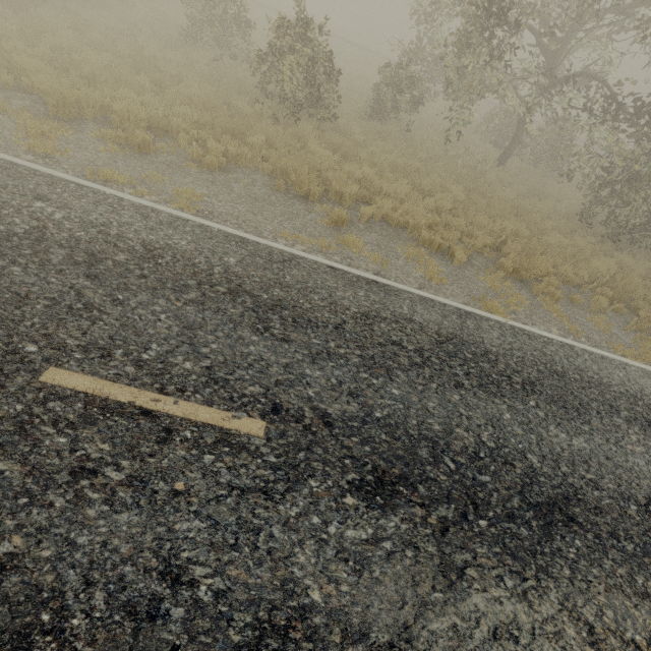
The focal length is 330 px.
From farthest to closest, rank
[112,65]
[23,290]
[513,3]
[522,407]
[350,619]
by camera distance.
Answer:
[112,65] → [513,3] → [522,407] → [23,290] → [350,619]

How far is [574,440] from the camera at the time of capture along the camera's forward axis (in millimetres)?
4754

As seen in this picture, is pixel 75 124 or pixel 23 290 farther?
pixel 75 124

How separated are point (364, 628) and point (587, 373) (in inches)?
236

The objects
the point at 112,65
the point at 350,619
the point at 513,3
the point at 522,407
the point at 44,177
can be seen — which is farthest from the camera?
the point at 112,65

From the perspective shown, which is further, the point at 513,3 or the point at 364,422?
the point at 513,3

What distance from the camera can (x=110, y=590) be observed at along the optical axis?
7.73 feet

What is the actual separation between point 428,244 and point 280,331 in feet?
17.5

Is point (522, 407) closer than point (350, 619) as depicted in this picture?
No

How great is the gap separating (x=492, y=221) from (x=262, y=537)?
38.0 ft

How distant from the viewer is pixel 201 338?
159 inches

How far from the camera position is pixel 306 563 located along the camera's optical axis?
2.81 m

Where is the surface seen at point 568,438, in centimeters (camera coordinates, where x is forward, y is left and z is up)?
(475, -354, -165)

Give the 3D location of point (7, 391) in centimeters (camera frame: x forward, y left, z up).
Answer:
(301, 294, -61)

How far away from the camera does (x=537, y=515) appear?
3.75 m

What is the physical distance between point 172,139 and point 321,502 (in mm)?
8983

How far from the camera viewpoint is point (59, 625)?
86.0 inches

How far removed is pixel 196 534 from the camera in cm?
272

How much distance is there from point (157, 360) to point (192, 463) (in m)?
1.26

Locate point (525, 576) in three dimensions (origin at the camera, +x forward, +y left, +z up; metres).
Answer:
(3.27, -2.01, -2.52)

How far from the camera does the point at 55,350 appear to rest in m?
3.40

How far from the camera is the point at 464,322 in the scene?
241 inches
